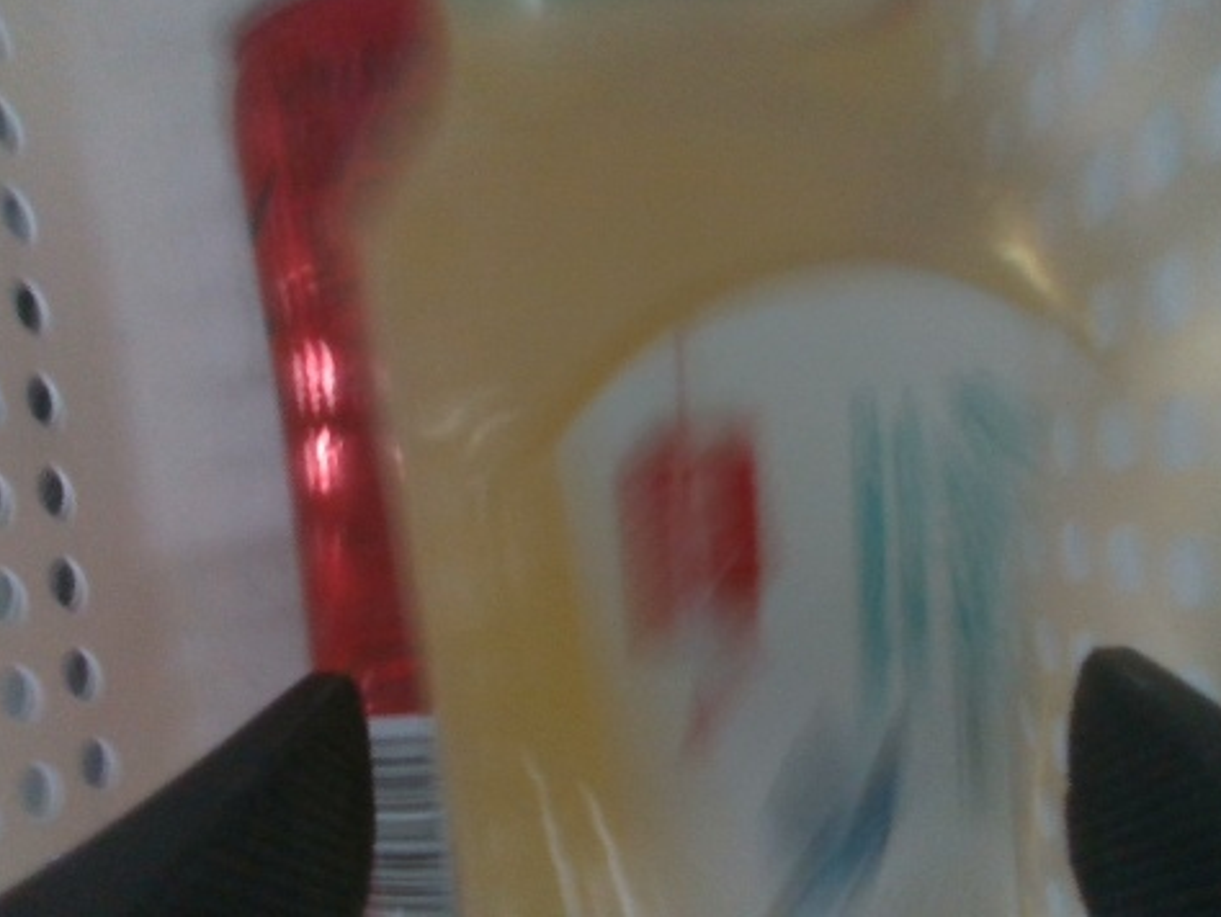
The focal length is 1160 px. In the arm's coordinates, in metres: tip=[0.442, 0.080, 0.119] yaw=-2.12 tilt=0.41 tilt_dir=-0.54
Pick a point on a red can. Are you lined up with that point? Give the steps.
Red can: at (328, 377)
Going straight down, the gripper lands at: (711, 621)
Offset right in the image ~ -0.069 m
Offset up in the image ~ 0.050 m
Image right, in the arm's axes = (cos(yaw), sin(yaw)) = (cos(-2.12), sin(-2.12)) = (-0.522, -0.853)
Image up, in the arm's axes = (-sin(yaw), cos(yaw)) = (0.853, -0.522)
Move = offset right * image right + offset up * image up = -0.069 * (-0.522, -0.853) + 0.050 * (0.853, -0.522) = (0.079, 0.033) m
New position = tip + move = (0.442, 0.080) + (0.079, 0.033) = (0.521, 0.113) m
Distance to move = sqrt(0.079**2 + 0.033**2) = 0.086 m
Lined up (within 0.02 m)? 0.086 >= 0.02, so no
